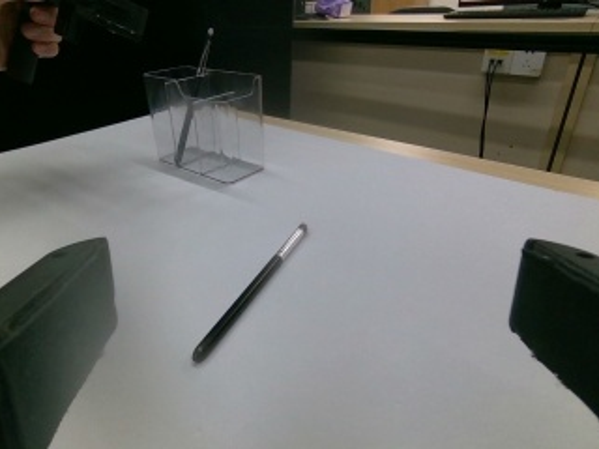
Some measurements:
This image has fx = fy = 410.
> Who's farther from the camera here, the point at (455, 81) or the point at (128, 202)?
the point at (455, 81)
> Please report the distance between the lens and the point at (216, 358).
21.9 cm
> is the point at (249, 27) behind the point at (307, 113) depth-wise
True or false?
false
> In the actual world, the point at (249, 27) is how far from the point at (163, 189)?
96.9 cm
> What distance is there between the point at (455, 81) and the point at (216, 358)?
146.3 cm
